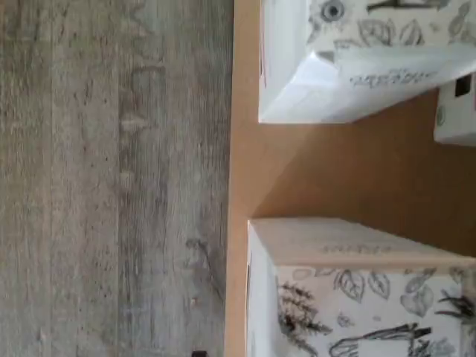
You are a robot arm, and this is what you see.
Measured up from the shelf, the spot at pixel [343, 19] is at 0.185 meters.
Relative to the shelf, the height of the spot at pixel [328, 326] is 0.188 meters.
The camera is 0.320 meters above the shelf.
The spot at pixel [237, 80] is 0.000 meters above the shelf.
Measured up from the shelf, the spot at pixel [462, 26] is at 0.188 meters.
